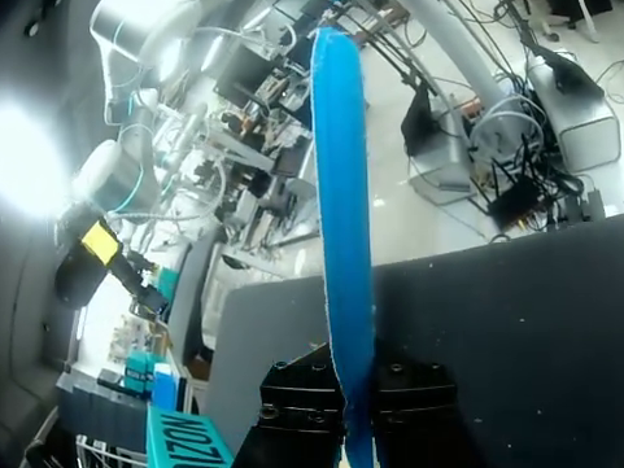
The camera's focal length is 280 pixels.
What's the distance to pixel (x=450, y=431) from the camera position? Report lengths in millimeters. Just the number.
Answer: 57
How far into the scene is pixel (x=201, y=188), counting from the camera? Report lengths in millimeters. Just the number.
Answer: 3465
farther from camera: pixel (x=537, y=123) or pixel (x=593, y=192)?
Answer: pixel (x=537, y=123)
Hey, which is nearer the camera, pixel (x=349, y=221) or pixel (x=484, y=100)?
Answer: pixel (x=349, y=221)
